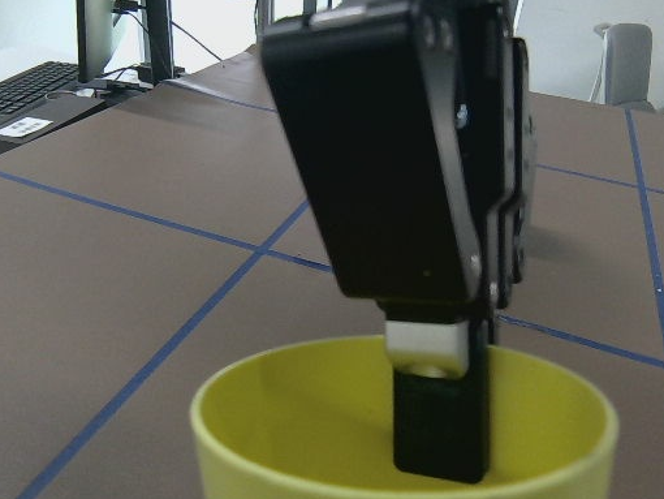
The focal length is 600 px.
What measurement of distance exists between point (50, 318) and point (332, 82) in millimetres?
481

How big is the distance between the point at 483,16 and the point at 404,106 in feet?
0.139

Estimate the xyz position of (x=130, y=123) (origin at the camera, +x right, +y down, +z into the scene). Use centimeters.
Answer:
(-30.2, -19.0, 90.0)

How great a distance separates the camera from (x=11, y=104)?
43.29 inches

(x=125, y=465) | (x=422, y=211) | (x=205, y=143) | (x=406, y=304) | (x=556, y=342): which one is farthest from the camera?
(x=205, y=143)

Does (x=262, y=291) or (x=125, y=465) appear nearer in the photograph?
(x=125, y=465)

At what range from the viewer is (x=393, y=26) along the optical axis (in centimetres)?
10.3

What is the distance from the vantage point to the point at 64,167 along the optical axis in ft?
2.484

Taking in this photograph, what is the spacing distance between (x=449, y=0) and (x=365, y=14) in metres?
0.031

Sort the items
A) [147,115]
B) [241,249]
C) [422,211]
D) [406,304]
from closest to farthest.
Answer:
[422,211], [406,304], [241,249], [147,115]

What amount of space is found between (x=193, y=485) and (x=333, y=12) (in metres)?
0.356

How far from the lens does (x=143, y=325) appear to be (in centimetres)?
52.1

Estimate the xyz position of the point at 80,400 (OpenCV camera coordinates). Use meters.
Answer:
(-0.184, 0.110, 0.445)

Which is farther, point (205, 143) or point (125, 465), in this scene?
point (205, 143)

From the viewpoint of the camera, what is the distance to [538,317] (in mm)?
580

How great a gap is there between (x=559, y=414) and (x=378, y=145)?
0.263 feet

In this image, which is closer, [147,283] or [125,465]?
[125,465]

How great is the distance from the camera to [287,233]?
0.669 m

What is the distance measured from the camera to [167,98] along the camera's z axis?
100.1cm

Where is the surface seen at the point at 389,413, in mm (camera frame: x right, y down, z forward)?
(15, 43, 160)

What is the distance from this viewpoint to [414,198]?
0.122 m

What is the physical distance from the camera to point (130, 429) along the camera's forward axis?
1.401 ft

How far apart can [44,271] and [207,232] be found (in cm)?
16.6
